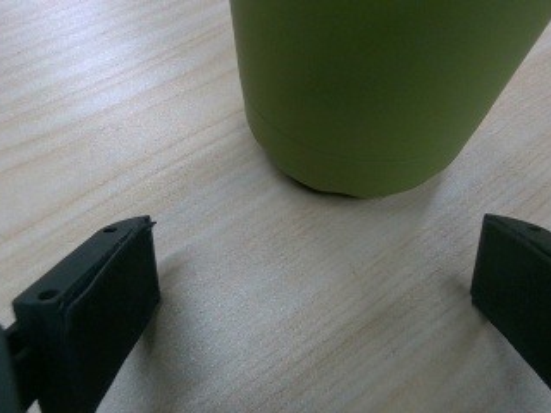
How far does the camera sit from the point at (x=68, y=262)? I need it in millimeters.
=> 67 millimeters
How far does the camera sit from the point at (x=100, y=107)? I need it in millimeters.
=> 136 millimeters
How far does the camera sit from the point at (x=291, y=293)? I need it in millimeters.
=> 103 millimeters
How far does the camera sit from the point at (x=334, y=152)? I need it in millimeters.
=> 93 millimeters
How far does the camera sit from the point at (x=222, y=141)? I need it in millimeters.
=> 128 millimeters
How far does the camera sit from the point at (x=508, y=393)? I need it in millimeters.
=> 90 millimeters
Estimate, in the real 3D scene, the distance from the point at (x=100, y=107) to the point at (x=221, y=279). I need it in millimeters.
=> 80 millimeters
